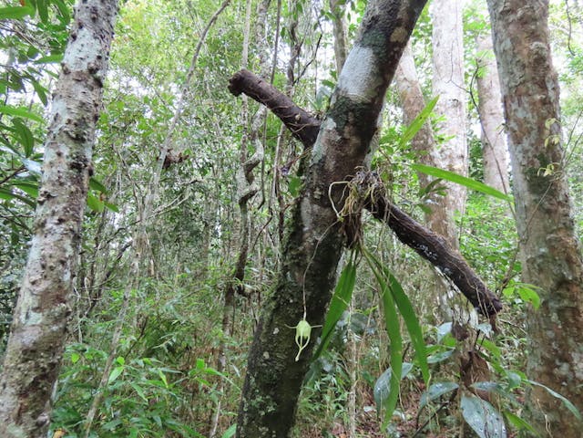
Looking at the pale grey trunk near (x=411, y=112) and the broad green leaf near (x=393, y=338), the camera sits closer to the broad green leaf.
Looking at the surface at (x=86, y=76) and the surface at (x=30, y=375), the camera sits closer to the surface at (x=30, y=375).
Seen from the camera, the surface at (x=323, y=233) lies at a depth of 481 millimeters.
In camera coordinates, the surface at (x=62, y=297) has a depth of 539 millimeters.
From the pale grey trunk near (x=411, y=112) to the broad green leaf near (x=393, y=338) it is 1301 millimeters.
